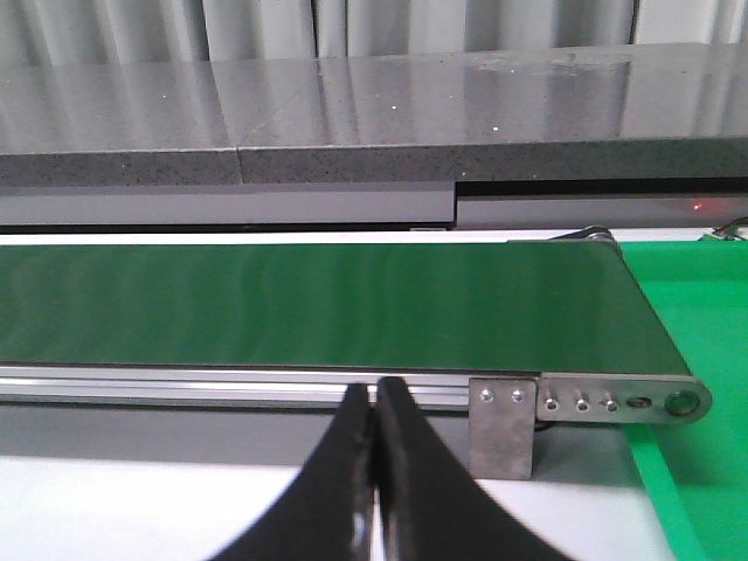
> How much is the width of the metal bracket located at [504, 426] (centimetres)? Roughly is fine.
approx. 3 centimetres
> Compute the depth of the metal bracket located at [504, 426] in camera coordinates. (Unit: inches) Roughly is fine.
approx. 12 inches
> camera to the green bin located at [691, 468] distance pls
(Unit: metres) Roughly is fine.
approx. 0.31 metres
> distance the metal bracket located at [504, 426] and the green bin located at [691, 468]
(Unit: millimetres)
approx. 107 millimetres
